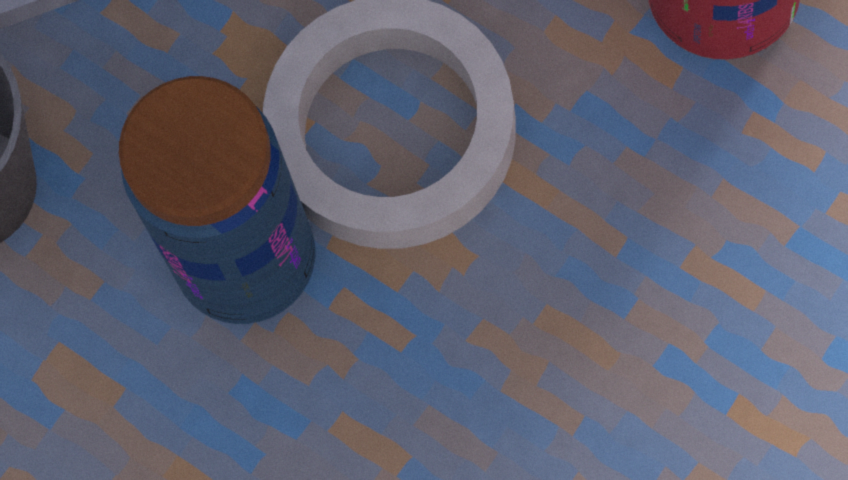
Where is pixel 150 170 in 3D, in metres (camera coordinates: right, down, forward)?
(-0.102, -0.026, 1.022)

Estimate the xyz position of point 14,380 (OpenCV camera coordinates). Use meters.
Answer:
(-0.173, 0.059, 1.155)

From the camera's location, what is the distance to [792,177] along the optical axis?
1156 millimetres

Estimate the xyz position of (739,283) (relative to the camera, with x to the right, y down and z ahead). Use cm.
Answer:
(13.2, 1.8, 114.3)

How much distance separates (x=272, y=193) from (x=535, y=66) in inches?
7.28

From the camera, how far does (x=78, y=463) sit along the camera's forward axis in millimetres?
1142

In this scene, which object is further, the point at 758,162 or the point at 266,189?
the point at 758,162

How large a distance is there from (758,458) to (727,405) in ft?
0.084

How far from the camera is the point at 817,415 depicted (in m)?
1.124

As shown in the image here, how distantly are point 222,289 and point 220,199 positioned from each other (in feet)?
0.297

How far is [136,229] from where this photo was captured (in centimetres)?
117.1

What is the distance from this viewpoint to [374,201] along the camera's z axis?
1141 millimetres

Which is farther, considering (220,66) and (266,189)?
(220,66)

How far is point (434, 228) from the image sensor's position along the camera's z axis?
114.5cm

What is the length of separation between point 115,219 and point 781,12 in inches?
11.68

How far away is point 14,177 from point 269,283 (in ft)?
0.372

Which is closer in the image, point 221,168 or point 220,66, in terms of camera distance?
point 221,168

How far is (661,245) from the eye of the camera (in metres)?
1.151

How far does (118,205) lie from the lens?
117.5cm

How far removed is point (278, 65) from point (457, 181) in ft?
0.307

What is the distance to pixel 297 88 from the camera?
3.802 feet
